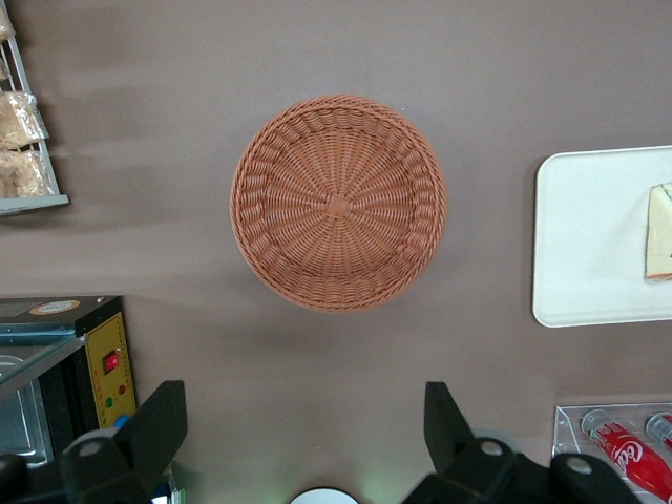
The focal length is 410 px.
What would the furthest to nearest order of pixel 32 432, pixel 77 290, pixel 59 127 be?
pixel 77 290
pixel 59 127
pixel 32 432

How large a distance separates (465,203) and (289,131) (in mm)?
276

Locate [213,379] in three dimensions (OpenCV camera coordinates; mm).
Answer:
(-205, 200, 665)

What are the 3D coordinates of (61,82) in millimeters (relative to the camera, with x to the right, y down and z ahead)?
(-392, -247, 571)

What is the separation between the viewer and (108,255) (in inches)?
24.54

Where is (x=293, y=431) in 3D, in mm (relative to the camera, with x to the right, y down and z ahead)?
(-76, 292, 684)

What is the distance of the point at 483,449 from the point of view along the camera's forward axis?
0.338 ft

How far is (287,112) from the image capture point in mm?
524

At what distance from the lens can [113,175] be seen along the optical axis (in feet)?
1.963

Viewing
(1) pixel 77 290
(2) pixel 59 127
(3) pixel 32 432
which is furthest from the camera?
(1) pixel 77 290

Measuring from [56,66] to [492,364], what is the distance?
0.787 meters

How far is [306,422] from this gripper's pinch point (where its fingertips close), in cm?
56.5

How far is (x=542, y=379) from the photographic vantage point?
2.171ft

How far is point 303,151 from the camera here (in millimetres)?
577

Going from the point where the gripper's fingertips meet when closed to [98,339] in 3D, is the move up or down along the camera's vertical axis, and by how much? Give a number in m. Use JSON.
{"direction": "down", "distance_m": 0.062}

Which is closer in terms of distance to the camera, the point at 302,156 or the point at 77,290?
the point at 302,156

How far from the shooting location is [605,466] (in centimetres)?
9.6

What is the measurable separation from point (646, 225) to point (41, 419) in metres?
0.896

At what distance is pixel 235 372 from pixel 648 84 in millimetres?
745

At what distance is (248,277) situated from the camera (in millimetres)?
629

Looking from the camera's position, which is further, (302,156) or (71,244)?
(71,244)

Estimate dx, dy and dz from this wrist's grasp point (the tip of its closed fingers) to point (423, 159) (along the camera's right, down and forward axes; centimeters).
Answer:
(12.4, -18.2, 37.2)

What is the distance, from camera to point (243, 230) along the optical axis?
0.564 m

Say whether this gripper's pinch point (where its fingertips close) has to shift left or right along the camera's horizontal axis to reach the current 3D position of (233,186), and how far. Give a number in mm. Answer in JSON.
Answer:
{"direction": "left", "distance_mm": 129}

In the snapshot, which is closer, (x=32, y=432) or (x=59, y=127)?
(x=32, y=432)

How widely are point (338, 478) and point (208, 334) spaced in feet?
1.104

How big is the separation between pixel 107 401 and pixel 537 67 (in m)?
0.771
